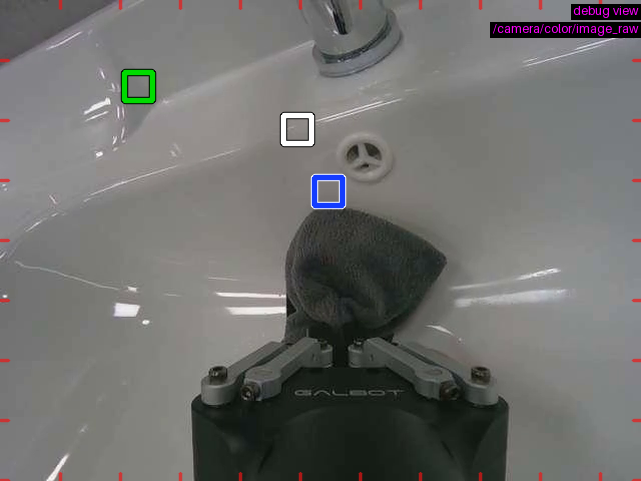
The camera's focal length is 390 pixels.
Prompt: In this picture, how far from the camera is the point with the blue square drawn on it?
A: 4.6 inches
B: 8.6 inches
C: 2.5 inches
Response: B

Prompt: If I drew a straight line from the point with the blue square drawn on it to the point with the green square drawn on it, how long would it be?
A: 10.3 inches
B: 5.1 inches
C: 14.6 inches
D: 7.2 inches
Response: D

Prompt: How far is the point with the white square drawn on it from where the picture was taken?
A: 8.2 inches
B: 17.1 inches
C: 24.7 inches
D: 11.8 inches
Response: A

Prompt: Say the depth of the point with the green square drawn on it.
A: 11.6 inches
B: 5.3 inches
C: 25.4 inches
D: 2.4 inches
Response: A

